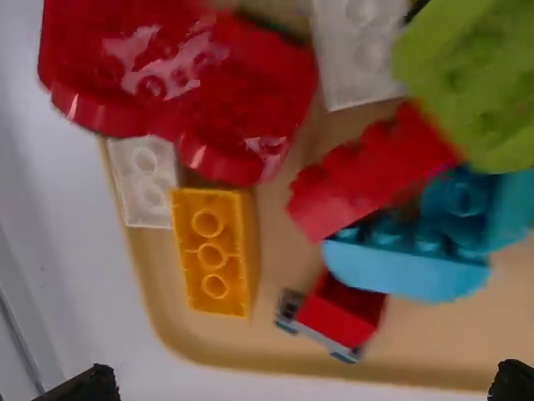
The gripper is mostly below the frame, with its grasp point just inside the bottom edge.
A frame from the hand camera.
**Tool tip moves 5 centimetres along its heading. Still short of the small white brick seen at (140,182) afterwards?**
Yes

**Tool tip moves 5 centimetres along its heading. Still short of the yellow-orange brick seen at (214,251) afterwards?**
Yes

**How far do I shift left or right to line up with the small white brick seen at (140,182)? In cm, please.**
Left by 7.8 centimetres

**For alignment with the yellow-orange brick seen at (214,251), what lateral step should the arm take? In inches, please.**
Left by 1.7 inches

